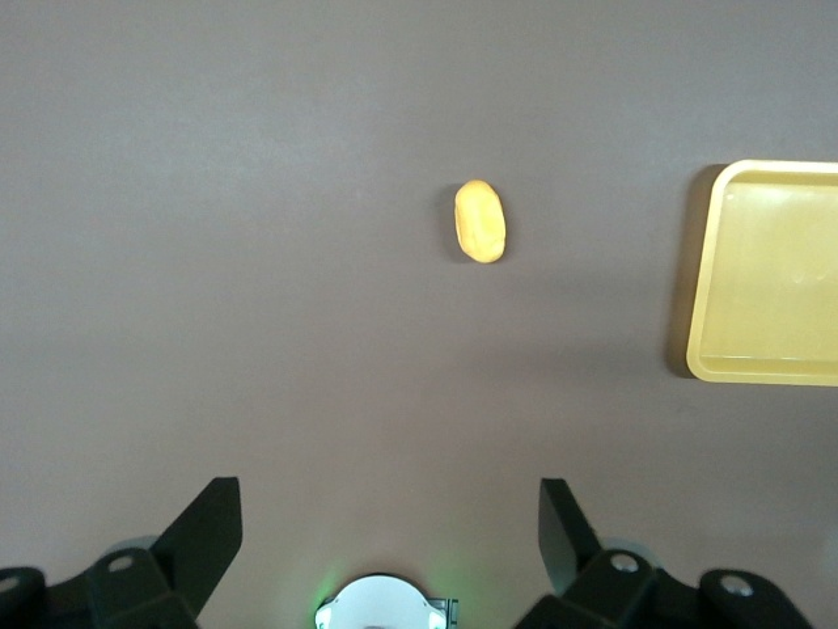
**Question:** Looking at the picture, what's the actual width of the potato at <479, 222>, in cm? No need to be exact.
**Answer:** 6 cm

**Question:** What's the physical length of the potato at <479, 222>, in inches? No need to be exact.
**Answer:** 4 in

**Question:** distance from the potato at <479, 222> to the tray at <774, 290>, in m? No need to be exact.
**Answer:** 0.38 m

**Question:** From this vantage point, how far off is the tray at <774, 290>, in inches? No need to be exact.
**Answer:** 24 in

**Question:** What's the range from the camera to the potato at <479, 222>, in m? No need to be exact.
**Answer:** 0.54 m

